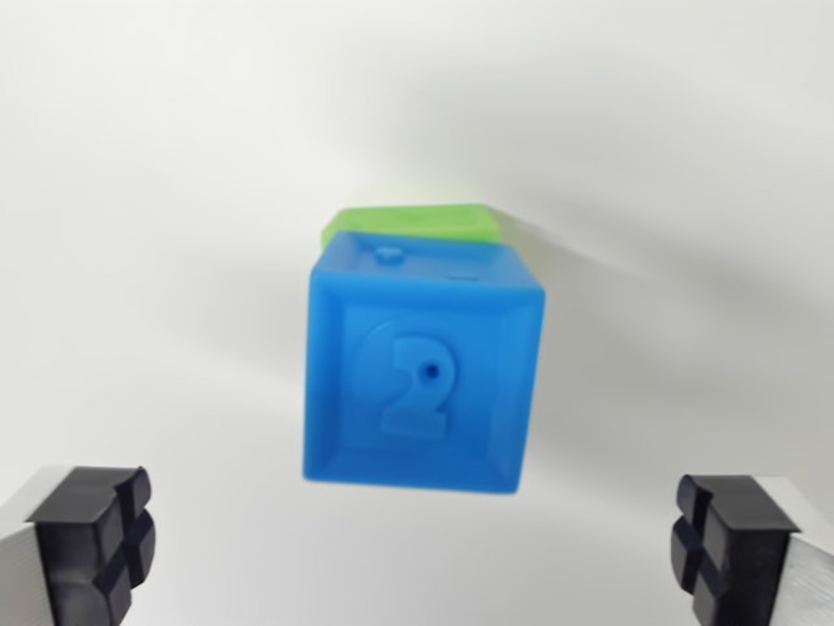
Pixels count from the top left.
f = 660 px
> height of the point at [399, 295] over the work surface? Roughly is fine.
0.10 meters
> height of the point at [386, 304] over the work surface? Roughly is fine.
0.10 meters
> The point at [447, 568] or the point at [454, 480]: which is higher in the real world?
The point at [454, 480]
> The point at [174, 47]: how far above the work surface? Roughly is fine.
0.00 meters
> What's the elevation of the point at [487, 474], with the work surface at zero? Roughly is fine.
0.10 meters
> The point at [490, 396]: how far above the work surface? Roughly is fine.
0.10 meters
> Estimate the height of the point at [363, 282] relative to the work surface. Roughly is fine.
0.10 meters
